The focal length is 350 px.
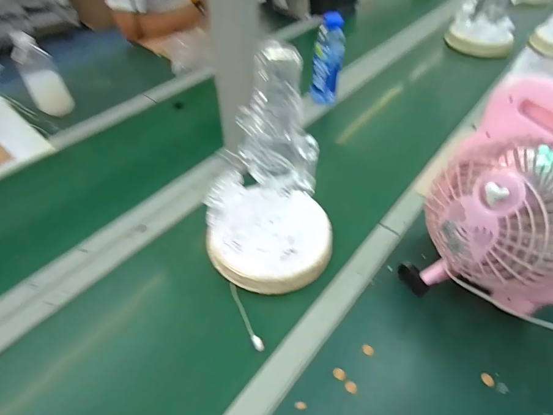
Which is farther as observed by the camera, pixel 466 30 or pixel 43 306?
pixel 466 30

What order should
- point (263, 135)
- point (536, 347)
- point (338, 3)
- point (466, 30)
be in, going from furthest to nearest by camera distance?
1. point (338, 3)
2. point (466, 30)
3. point (536, 347)
4. point (263, 135)

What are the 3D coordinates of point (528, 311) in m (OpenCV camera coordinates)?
(0.360, 0.148, 0.494)

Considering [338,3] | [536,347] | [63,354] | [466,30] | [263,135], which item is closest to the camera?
[263,135]

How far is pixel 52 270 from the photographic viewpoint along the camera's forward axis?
0.574 meters

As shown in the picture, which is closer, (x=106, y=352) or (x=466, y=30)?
(x=106, y=352)

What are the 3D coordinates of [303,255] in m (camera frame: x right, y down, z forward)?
(0.043, 0.077, 0.556)

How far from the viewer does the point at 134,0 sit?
106.8 centimetres

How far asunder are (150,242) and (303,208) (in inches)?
11.22

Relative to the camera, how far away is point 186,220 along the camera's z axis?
662 millimetres

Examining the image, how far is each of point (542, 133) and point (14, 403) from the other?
83.0cm

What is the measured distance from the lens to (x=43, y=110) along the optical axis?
2.779 feet

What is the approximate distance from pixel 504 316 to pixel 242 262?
0.405m

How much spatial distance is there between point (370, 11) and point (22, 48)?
4.318 feet

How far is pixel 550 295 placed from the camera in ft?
1.480

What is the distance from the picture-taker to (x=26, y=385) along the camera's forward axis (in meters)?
0.529

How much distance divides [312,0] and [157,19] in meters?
0.610

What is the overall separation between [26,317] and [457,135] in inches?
35.49

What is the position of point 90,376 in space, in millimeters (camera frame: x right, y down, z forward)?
(-324, 294, 601)

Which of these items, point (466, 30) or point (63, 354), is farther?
point (466, 30)

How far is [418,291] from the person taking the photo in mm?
550

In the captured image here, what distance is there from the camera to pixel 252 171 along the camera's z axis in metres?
0.512

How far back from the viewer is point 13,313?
0.521m
